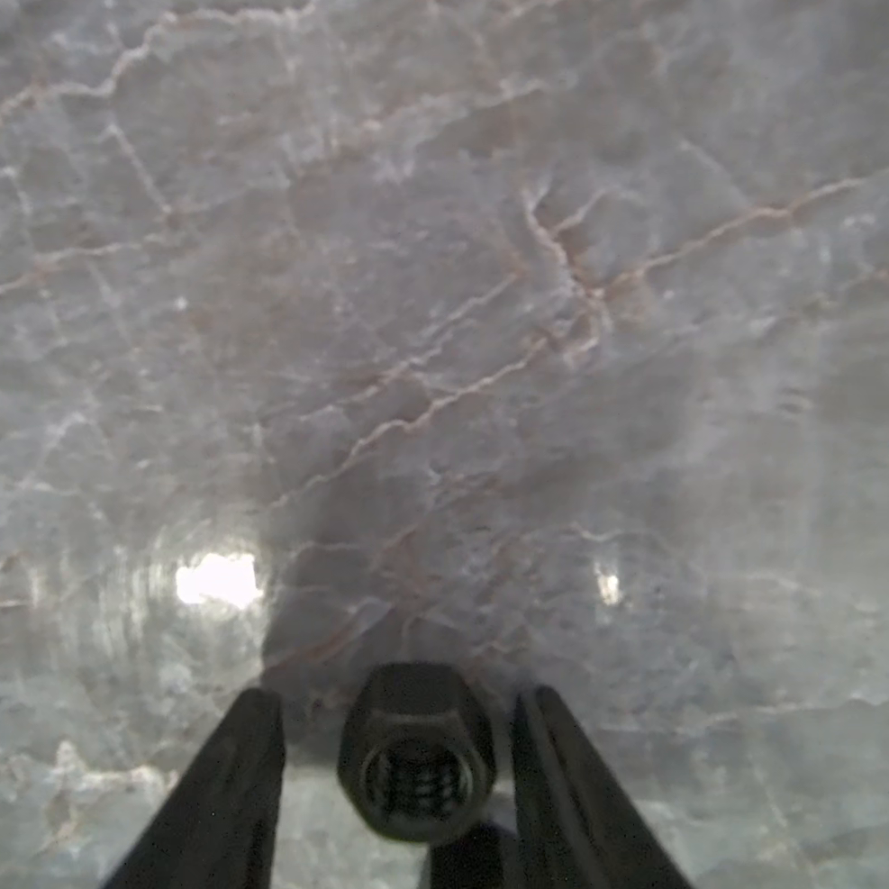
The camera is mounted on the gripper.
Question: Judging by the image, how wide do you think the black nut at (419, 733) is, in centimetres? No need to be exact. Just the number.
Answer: 2

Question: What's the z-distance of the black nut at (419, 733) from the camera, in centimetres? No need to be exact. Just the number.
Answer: 8

